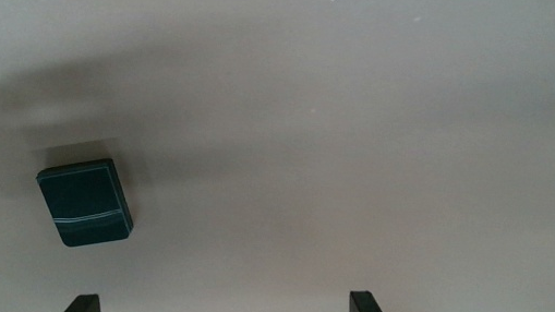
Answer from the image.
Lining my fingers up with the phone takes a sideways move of 14.7 centimetres to the left.
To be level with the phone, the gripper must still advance 23.8 centimetres.
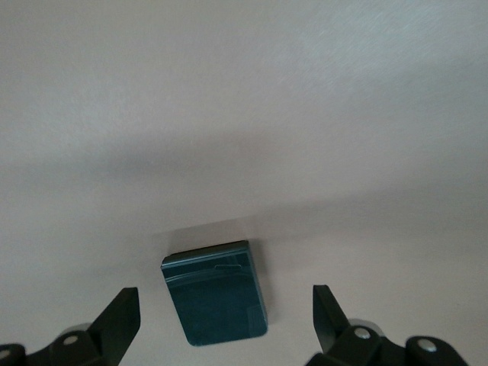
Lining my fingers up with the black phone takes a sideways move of 1.2 centimetres to the left.
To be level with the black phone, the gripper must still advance 6.4 centimetres.
